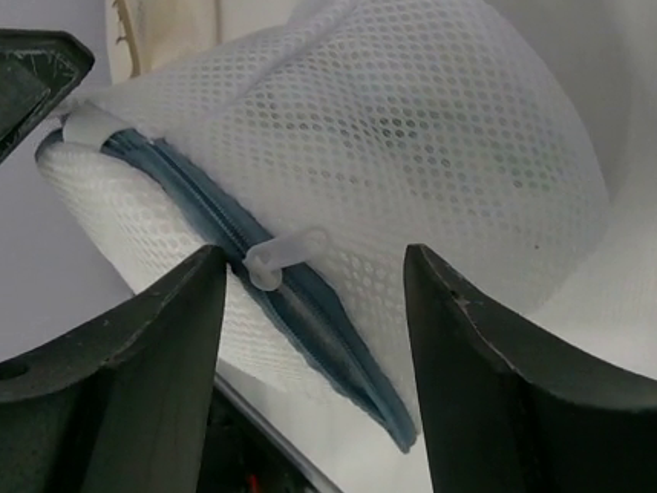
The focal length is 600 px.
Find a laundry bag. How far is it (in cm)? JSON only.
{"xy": [371, 126], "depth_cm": 17.9}
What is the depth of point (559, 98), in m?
0.189
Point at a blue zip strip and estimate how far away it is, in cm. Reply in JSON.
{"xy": [307, 310], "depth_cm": 15.9}
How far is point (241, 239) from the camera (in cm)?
15.6
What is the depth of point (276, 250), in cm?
15.5
